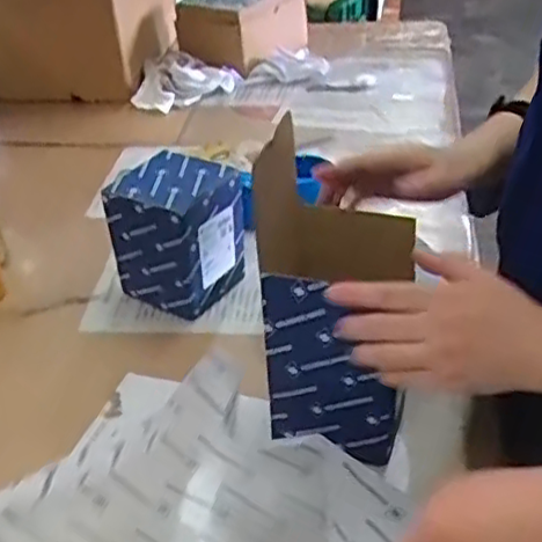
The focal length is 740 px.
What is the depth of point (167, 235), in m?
0.758
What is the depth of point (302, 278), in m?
0.549
